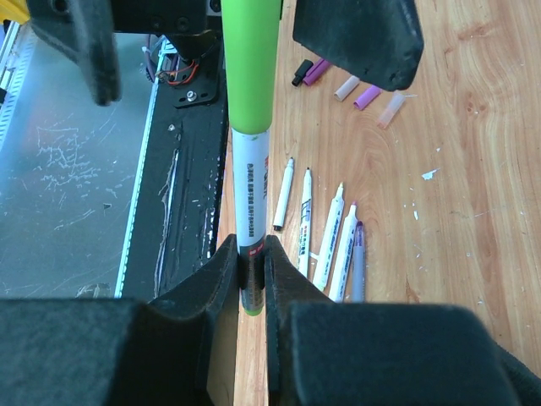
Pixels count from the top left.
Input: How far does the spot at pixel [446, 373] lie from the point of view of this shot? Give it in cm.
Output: 3.0 cm
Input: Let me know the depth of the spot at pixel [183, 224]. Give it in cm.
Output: 40.2 cm
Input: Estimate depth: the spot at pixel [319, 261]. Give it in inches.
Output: 12.6 in
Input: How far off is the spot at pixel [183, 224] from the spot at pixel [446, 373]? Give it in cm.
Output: 39.1 cm
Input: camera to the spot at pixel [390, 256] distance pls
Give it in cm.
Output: 30.6 cm
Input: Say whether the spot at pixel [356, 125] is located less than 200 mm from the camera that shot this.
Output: no
